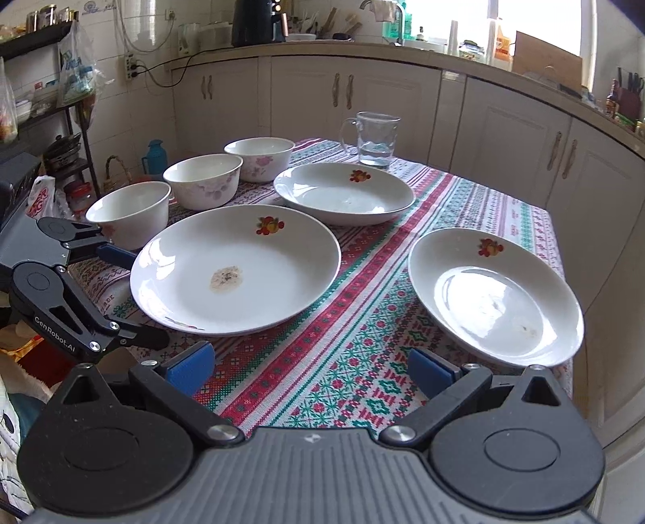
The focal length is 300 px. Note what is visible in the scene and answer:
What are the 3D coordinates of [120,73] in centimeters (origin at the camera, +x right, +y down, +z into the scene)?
(-110.0, -116.6, 115.8)

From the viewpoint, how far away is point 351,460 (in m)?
0.048

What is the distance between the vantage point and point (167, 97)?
1488 mm

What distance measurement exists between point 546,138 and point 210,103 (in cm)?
161.4

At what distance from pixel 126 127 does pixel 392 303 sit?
6.079 ft

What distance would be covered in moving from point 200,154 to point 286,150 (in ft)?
5.033

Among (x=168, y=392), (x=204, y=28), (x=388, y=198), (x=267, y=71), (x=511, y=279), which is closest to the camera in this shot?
(x=168, y=392)

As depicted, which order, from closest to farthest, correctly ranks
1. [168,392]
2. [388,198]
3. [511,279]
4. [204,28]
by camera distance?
[168,392], [511,279], [388,198], [204,28]

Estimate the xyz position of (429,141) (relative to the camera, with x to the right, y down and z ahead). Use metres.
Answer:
(0.419, -0.485, 0.944)

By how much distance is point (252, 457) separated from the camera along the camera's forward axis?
4.9cm

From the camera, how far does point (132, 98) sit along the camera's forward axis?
4.289 ft

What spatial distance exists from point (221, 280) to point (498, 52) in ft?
4.975

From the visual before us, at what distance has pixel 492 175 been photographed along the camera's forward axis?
868 millimetres

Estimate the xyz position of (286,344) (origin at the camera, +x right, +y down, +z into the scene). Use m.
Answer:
(-0.019, 0.049, 0.214)

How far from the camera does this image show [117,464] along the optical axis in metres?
0.040

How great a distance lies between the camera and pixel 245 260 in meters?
0.284

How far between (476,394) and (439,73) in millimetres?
1073

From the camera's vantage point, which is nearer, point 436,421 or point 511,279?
point 436,421

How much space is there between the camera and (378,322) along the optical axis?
0.235 metres

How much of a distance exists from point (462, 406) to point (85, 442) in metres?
0.090

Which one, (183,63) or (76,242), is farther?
(183,63)

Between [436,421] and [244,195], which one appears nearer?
[436,421]

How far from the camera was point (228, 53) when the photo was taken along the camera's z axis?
3.760ft
